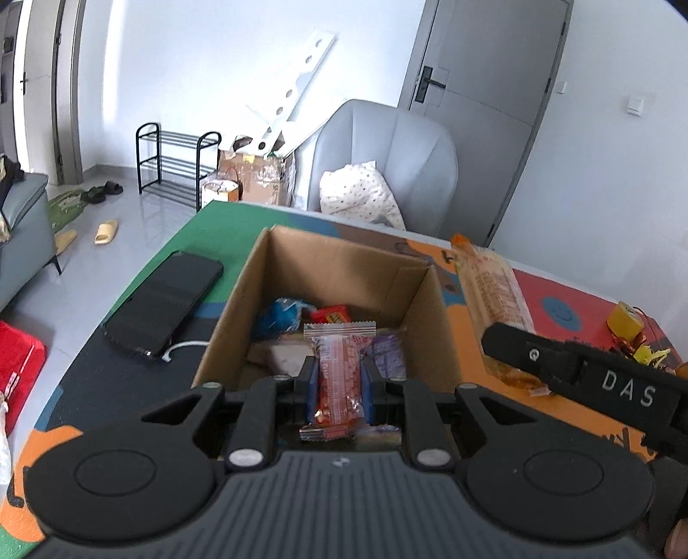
closer to viewer the black phone seen at (166, 297) vs the grey armchair seen at (387, 151) ... black phone
the open cardboard box seen at (331, 275) depth (mm) ... 294
larger camera distance the red-and-white snack packet seen at (338, 379) or the surface at (383, 36) ... surface at (383, 36)
depth order the blue wrapped snack seen at (280, 316) vs the surface at (590, 251) - farther ... surface at (590, 251)
lens-to-dotted pillow seen at (359, 191) distance (mm) ... 933
